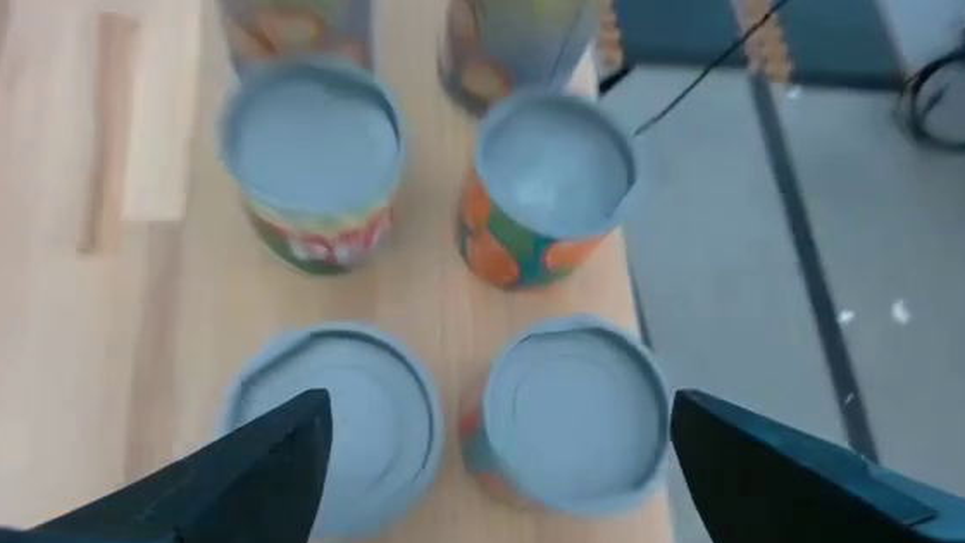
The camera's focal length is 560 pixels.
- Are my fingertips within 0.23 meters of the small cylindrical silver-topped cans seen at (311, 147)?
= yes
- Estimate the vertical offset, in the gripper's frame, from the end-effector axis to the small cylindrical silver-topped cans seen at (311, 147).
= 0.042 meters up
